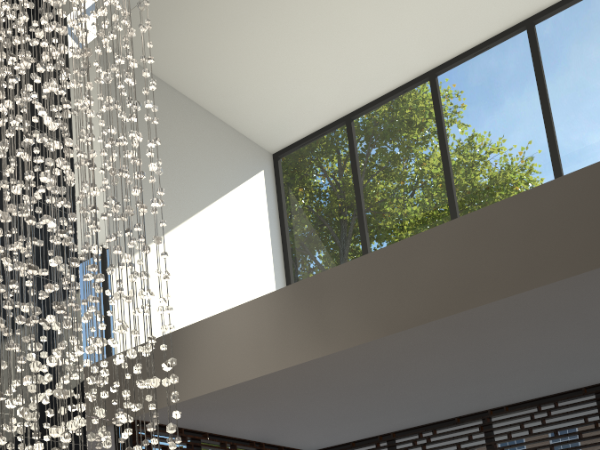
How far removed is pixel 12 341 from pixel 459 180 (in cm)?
444

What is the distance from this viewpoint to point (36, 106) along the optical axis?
4.22 meters

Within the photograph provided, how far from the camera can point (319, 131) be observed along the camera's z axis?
318 inches

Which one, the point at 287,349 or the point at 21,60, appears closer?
the point at 21,60

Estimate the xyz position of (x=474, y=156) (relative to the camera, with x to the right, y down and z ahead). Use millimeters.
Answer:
(1462, -536, 7001)

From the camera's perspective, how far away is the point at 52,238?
3.77 metres

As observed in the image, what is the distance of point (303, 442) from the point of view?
6.44 meters

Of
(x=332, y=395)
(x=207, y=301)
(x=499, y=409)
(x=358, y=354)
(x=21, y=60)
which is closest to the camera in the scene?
(x=21, y=60)

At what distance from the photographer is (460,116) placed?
23.7ft

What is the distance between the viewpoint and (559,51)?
22.6 feet

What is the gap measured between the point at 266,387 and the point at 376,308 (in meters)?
0.99

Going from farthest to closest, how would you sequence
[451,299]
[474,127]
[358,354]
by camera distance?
[474,127] > [358,354] > [451,299]

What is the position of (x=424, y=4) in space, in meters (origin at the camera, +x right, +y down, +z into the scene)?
(0.96, -1.65, 6.83)

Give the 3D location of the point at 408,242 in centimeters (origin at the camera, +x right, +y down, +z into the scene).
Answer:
(58, 10, 431)

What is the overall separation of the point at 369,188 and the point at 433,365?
3.00 m

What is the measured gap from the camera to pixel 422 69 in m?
7.52

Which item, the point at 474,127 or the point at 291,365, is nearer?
the point at 291,365

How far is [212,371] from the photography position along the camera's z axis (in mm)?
4826

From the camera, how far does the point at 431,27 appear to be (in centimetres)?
707

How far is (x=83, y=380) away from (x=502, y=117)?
410 centimetres

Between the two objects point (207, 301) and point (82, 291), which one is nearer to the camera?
point (82, 291)

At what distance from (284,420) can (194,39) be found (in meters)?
3.18

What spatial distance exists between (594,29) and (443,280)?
11.5 ft
